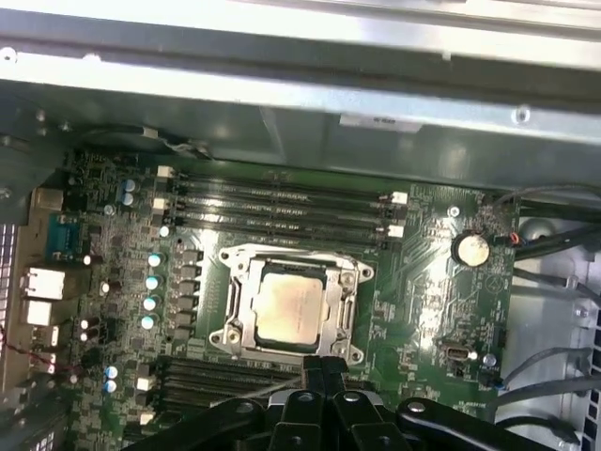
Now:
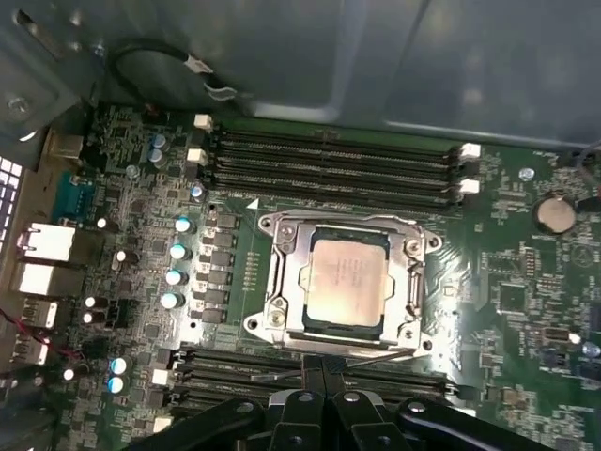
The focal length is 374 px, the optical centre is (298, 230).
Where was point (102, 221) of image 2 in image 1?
[88, 258]
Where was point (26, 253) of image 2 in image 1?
[28, 293]
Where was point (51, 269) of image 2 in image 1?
[49, 305]
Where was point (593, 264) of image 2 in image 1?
[502, 290]
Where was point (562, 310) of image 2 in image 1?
[470, 329]
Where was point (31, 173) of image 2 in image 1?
[23, 227]
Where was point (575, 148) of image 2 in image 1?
[498, 190]
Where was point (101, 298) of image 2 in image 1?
[94, 318]
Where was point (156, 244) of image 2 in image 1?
[135, 273]
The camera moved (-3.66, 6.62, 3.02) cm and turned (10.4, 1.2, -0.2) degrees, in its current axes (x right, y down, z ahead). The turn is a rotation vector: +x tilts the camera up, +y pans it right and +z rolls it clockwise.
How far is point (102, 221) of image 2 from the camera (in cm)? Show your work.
Same point in image 1: (88, 258)
Lens distortion: small
With the camera's turn undone = (88, 258) rotated by (-10.4, -1.2, 0.2) degrees = (71, 328)
Parallax in y = 328 - 221 = 107 px
Pixels from centre = 328 - 230 = 98 px
Depth = (focal length × move down - pixels from centre × move ahead) / parallax = (374 × 6.62 - 98 × 3.02) / 107 = (2475.88 - 295.96) / 107 = 2179.92 / 107 = 20.4 cm
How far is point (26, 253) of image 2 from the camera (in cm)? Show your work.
Same point in image 1: (28, 293)
Lens distortion: small
With the camera's turn undone = (28, 293) rotated by (-10.4, -1.2, 0.2) degrees = (2, 366)
Parallax in y = 366 - 253 = 113 px
Pixels from centre = 366 - 230 = 136 px
Depth = (focal length × move down - pixels from centre × move ahead) / parallax = (374 × 6.62 - 136 × 3.02) / 113 = (2475.88 - 410.72) / 113 = 2065.16 / 113 = 18.3 cm
